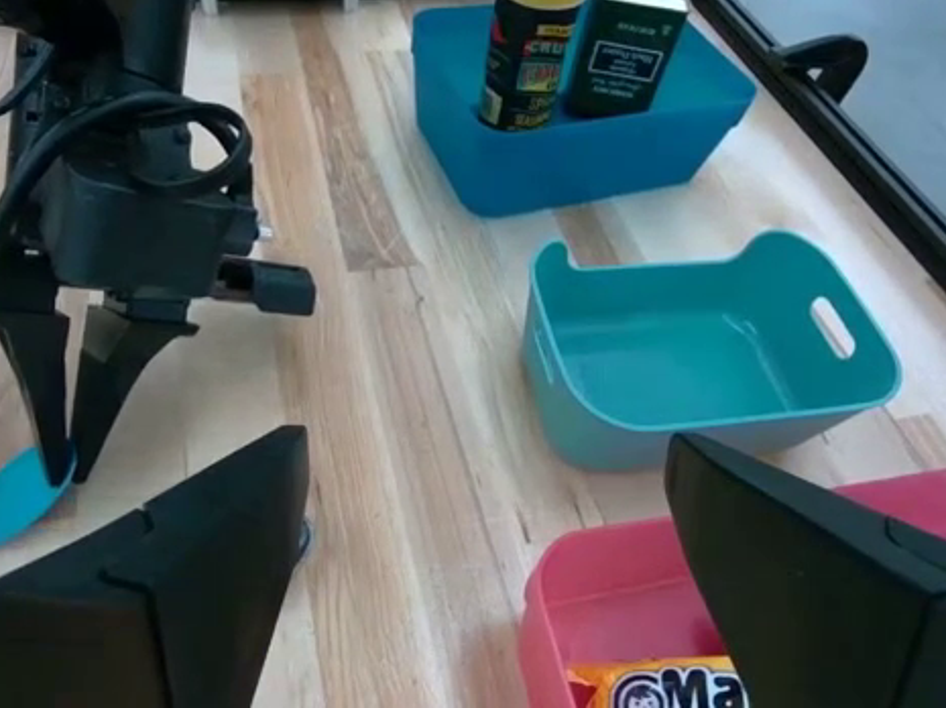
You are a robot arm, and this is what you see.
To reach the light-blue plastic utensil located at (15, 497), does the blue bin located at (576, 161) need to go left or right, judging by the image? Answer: left
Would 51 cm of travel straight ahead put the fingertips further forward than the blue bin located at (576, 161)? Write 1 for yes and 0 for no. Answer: 1
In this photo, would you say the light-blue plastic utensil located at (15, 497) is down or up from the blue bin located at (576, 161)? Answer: down
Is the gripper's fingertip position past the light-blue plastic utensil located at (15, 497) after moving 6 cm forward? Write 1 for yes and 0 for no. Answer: 0
